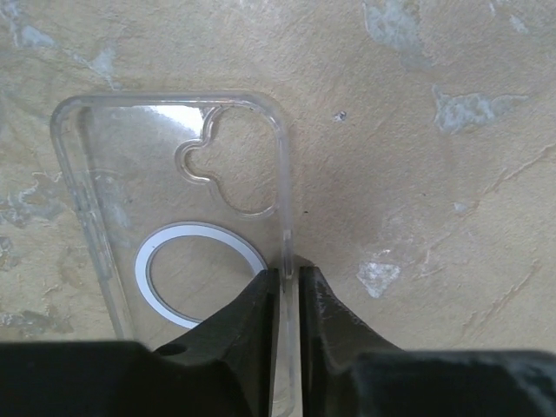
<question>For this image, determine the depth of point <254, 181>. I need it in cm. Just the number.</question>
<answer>13.6</answer>
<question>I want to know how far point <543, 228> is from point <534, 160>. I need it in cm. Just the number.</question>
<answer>2.8</answer>
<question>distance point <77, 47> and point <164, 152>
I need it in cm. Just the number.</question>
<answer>4.1</answer>
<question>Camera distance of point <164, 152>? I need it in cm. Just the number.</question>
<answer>13.6</answer>
